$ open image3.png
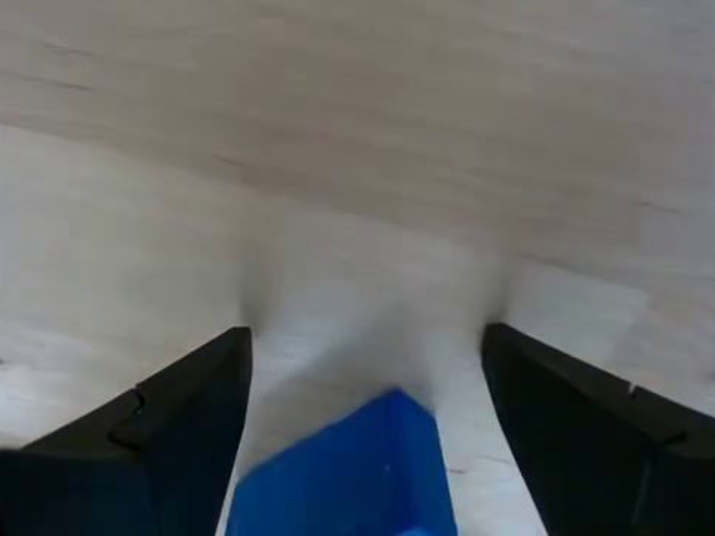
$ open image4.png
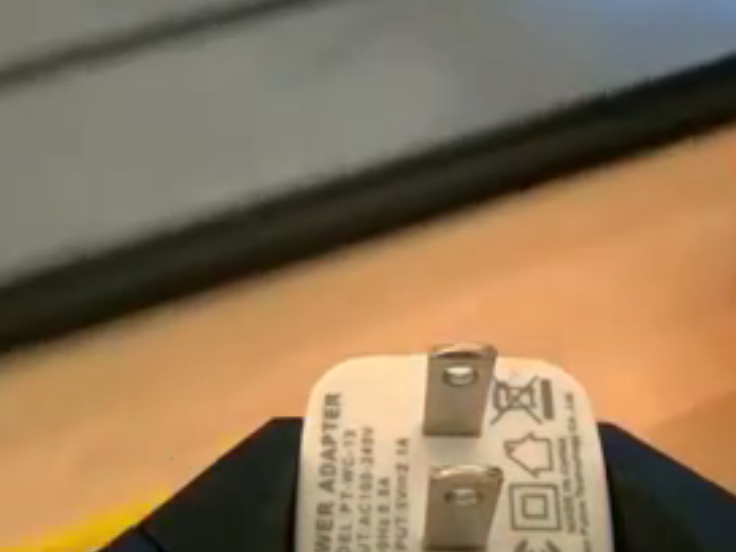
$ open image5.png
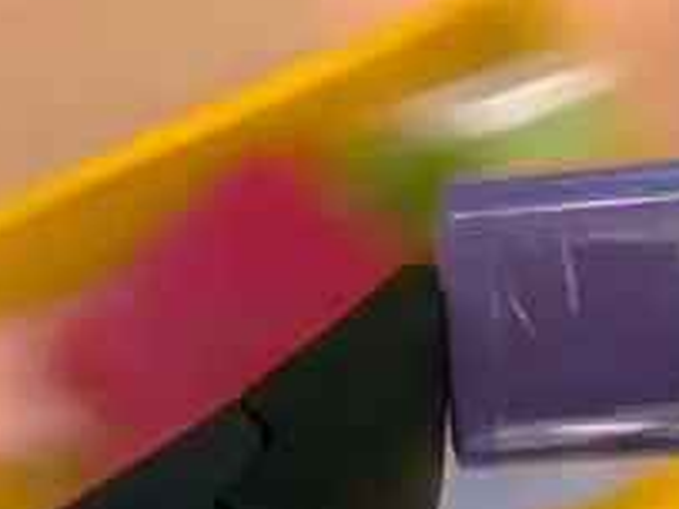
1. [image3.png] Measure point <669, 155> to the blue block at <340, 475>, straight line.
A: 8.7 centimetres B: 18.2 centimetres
A
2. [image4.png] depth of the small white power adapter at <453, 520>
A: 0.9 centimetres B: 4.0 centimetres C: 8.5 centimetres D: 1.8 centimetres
C
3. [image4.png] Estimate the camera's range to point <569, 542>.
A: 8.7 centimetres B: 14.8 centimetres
A
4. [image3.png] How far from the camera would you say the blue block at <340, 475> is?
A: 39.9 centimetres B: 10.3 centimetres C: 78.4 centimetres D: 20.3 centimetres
B
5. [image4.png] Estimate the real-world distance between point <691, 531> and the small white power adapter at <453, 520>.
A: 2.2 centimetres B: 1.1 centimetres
A
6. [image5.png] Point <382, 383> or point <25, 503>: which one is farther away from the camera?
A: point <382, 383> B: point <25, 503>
B
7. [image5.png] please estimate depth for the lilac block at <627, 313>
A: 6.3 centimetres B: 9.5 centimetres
B
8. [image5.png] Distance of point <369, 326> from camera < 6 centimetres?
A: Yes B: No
B
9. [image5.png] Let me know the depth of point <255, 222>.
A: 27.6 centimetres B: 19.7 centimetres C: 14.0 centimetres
B
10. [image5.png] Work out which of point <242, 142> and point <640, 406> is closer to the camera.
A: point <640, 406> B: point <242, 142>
A
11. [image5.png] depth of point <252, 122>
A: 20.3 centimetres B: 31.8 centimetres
A
